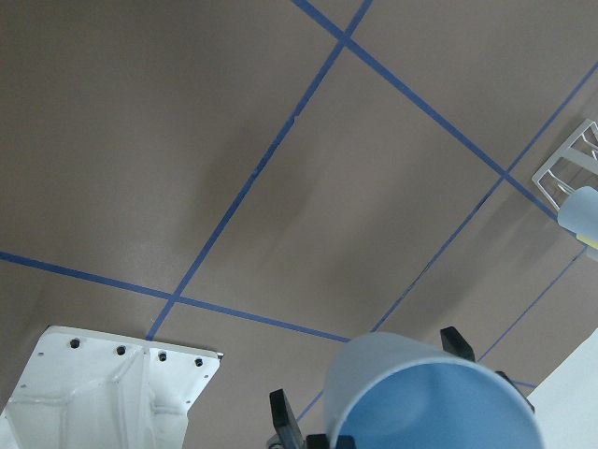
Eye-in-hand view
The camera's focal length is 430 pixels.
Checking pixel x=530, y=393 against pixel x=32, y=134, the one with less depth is pixel x=32, y=134.
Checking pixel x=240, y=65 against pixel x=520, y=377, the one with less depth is pixel x=240, y=65.
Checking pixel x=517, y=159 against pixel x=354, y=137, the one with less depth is pixel x=354, y=137.
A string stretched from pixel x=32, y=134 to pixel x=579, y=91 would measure 759 mm.
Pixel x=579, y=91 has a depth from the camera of 682 mm.
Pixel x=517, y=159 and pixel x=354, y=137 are 320 mm apart.
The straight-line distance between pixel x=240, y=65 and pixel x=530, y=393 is 1303 mm.
